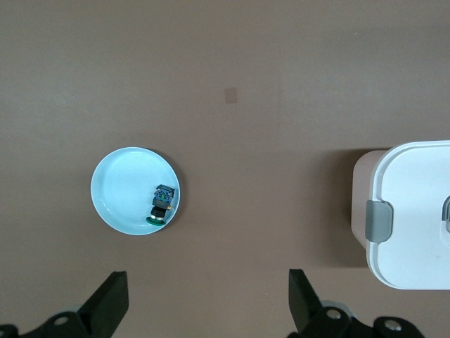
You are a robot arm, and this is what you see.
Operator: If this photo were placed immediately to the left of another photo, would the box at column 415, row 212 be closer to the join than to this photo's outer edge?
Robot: Yes.
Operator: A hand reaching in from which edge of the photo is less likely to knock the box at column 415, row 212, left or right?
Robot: Left.
